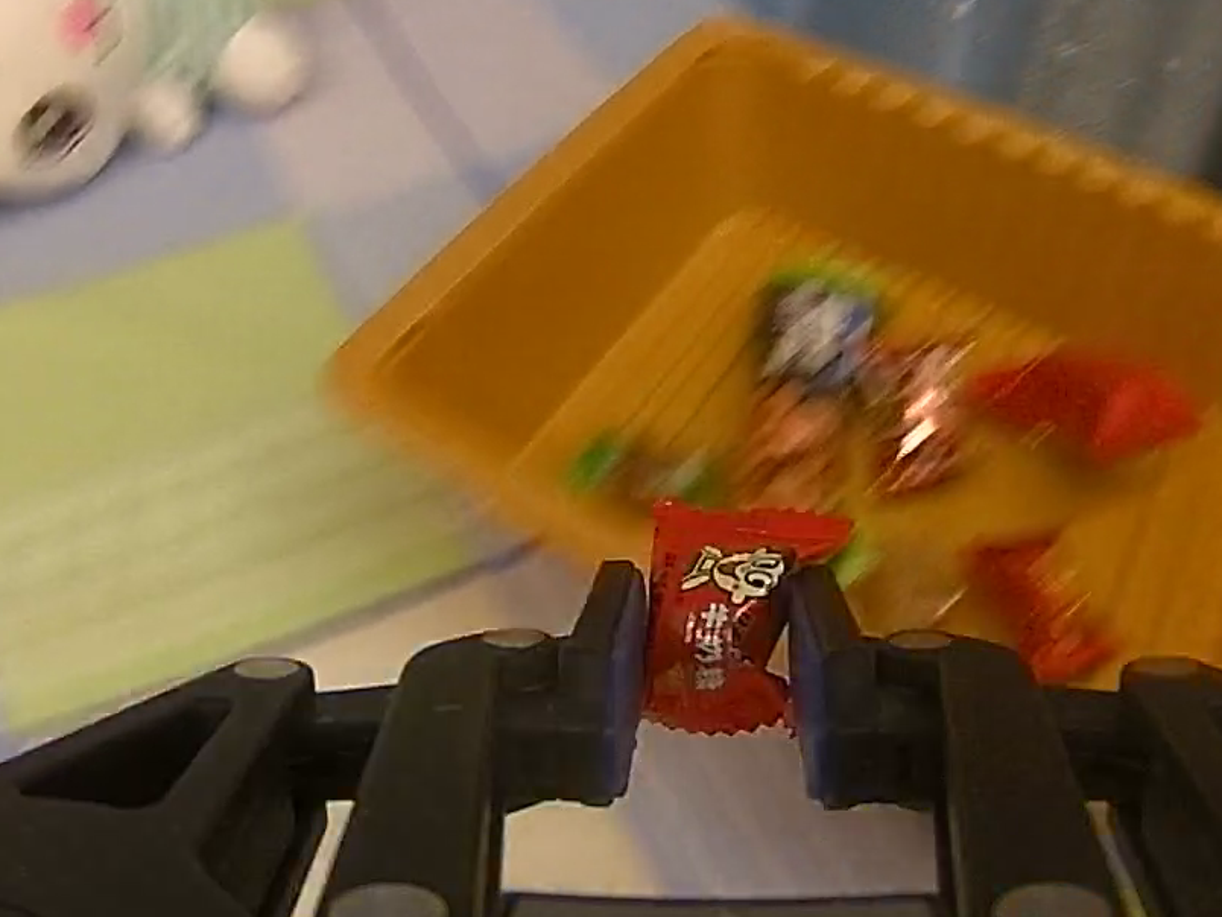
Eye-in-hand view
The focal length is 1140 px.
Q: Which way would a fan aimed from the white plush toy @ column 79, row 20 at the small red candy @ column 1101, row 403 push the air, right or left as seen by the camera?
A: right
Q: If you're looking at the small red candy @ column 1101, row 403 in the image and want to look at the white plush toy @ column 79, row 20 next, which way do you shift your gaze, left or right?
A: left
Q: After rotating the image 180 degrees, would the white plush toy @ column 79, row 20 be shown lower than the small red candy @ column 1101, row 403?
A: yes
